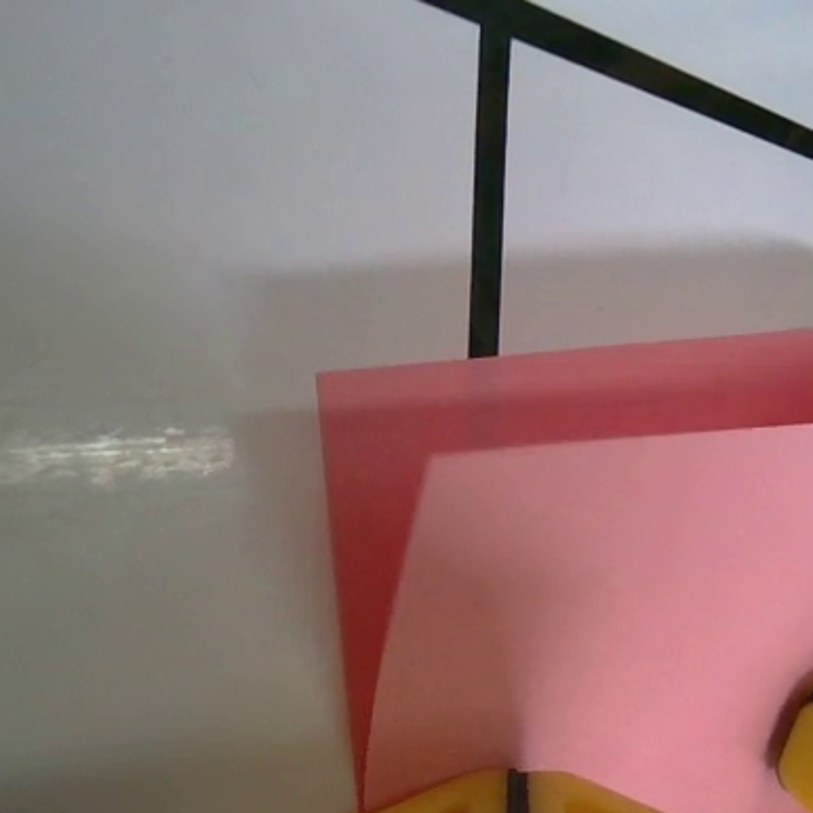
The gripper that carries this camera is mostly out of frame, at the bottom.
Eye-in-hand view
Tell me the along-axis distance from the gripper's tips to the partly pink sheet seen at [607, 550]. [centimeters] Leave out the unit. 0.8
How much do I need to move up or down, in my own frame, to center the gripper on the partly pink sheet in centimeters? up: 2.9
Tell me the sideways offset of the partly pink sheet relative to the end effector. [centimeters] right: 0.9
